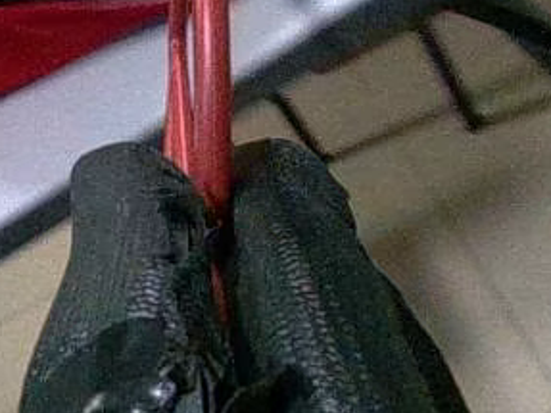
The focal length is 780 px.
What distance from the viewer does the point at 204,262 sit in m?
0.072

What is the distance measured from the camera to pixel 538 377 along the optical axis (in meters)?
0.945

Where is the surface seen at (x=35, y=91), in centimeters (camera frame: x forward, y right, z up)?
(34.0, -11.0, 5.2)

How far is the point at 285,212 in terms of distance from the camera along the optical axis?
0.258 ft

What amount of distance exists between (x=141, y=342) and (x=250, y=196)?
0.085 feet

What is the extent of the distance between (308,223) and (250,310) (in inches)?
0.48

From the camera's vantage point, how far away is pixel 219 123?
0.270ft

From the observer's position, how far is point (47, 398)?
0.195 feet

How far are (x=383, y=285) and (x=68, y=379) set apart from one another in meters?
0.029

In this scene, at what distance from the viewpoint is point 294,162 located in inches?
3.52

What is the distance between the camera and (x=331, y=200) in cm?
8.5

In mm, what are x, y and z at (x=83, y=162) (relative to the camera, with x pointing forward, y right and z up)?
(87, -22, 5)

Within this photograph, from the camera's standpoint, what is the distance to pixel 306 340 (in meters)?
0.064

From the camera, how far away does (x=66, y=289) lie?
0.068 m

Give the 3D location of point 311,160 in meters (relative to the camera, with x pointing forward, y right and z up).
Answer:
(0.092, 0.004, 0.005)
